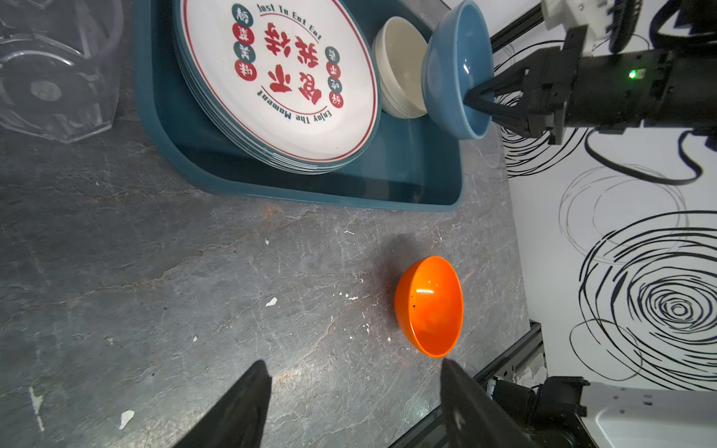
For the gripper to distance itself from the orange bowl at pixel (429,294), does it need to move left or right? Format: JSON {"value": "left"}
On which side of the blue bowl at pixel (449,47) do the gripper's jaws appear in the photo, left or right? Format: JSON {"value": "left"}
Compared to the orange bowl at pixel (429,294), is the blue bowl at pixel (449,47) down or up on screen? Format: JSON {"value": "up"}
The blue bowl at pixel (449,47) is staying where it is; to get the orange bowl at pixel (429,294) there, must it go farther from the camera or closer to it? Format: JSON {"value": "closer"}
